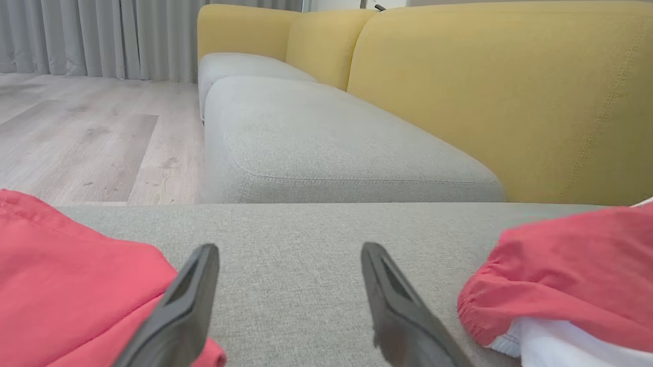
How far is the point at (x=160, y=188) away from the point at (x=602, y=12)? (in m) Roughly 1.21 metres in a straight line.
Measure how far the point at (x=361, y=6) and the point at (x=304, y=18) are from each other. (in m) About 0.35 metres apart.
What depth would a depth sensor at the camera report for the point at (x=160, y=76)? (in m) I'd say 3.20 metres.
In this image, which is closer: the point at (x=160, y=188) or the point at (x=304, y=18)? the point at (x=160, y=188)
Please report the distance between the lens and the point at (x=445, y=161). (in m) Approximately 0.73 metres.
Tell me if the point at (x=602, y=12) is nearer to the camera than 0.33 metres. no
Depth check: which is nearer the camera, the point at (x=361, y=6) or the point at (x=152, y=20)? The point at (x=361, y=6), I think.
